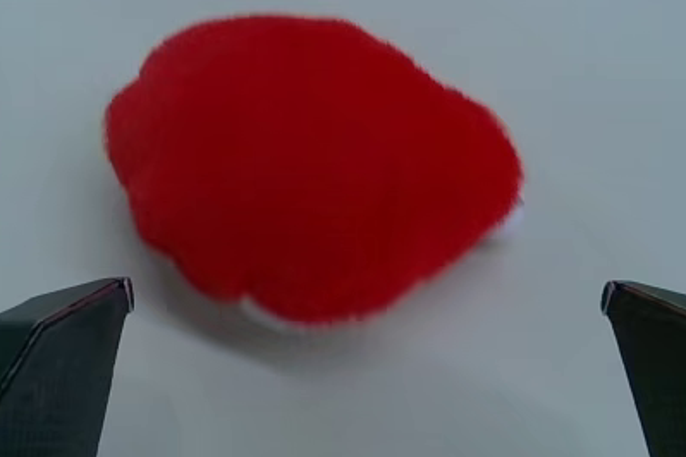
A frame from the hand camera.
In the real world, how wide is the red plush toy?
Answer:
3.0 inches
